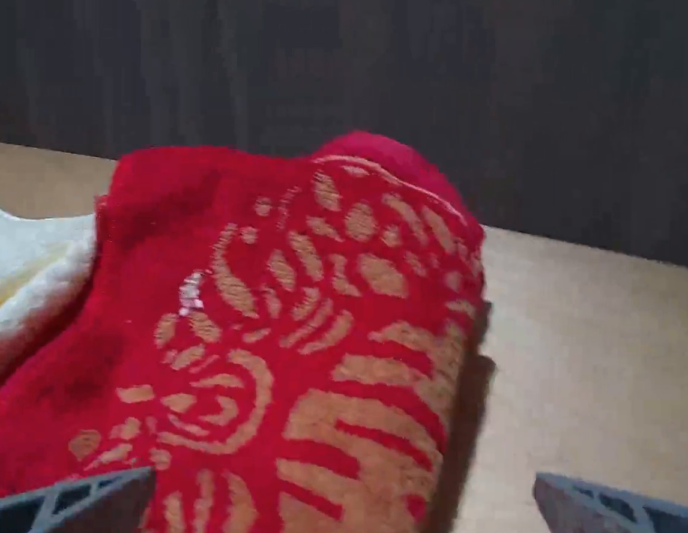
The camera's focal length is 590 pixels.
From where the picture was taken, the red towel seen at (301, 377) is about 18.2 cm away.
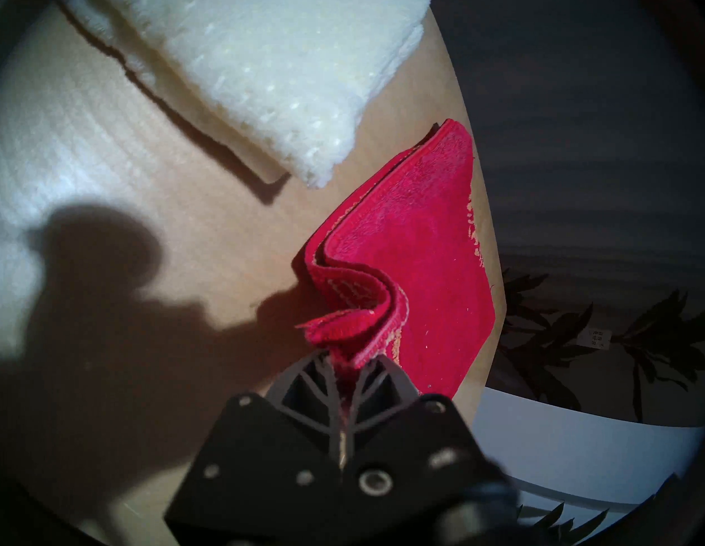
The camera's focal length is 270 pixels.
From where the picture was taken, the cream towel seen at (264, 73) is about 8.1 cm away.
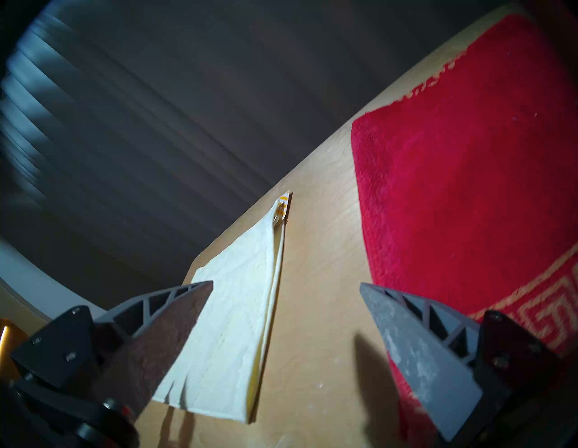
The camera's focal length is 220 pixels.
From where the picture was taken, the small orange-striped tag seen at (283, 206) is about 38.2 cm away.
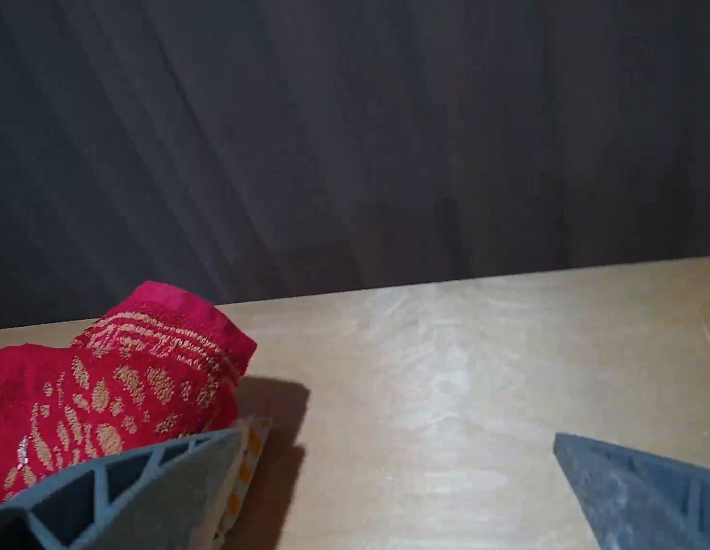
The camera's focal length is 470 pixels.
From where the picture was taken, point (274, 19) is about 79.6 cm away.
